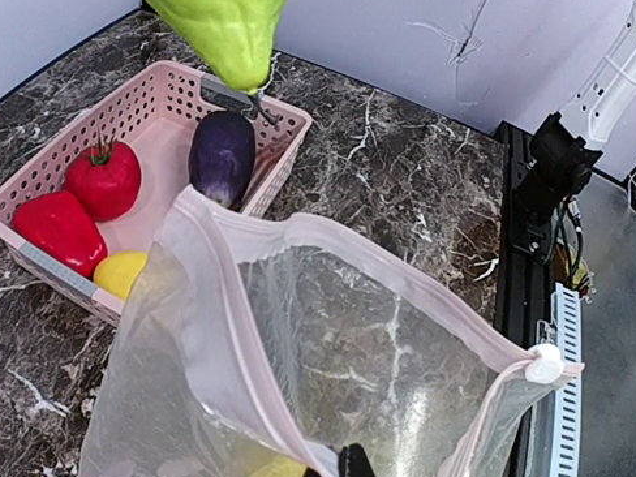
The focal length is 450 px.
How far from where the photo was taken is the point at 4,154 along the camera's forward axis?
45.0 centimetres

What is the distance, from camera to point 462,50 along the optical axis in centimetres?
67.9

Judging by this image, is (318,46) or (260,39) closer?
(260,39)

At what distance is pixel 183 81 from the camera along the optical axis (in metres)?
0.495

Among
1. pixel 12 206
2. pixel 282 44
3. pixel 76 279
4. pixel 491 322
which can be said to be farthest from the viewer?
pixel 282 44

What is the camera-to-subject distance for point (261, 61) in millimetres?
176

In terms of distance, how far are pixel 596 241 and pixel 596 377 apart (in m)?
0.242

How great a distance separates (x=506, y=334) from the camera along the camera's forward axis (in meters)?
0.453

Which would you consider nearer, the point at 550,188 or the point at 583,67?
the point at 550,188

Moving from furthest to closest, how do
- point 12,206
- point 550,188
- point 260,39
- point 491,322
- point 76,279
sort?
point 550,188 > point 491,322 > point 12,206 > point 76,279 > point 260,39

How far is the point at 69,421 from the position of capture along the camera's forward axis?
30.6 centimetres

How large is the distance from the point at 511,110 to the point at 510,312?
42.3 cm

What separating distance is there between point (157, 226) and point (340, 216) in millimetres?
203

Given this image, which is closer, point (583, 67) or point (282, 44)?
point (583, 67)

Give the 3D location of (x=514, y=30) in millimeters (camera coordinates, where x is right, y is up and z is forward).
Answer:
(317, 336, 622)

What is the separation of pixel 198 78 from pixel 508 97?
52.9cm

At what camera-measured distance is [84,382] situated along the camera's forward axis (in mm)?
329

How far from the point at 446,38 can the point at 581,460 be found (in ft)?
2.119

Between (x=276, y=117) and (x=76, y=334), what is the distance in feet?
1.012

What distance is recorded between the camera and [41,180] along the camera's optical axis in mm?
370

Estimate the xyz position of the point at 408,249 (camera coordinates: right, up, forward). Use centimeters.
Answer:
(10.3, -1.3, 50.0)

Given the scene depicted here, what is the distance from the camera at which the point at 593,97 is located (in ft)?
1.397

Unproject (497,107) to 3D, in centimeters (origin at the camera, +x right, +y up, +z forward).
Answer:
(32.0, 23.3, 73.3)
